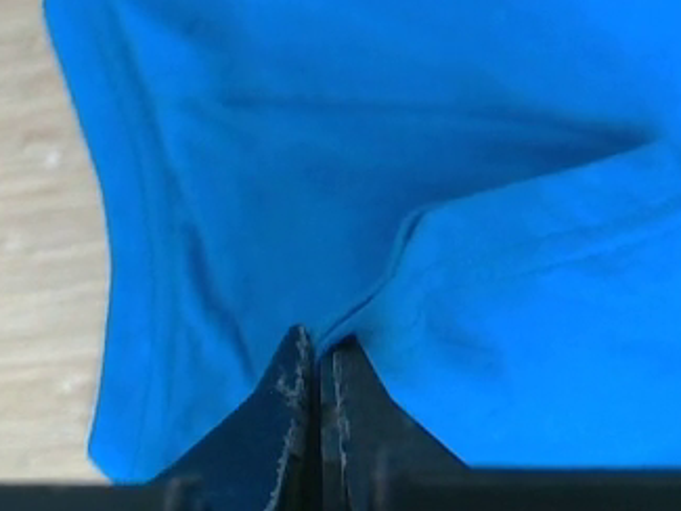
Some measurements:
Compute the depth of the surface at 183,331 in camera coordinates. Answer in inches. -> 9.8 inches
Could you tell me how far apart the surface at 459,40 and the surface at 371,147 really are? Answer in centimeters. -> 3.6 centimeters
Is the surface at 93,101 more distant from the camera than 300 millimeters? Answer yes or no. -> no
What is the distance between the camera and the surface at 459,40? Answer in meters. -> 0.208 meters
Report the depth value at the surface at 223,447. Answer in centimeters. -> 9.1 centimeters
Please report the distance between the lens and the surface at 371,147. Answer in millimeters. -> 222 millimeters
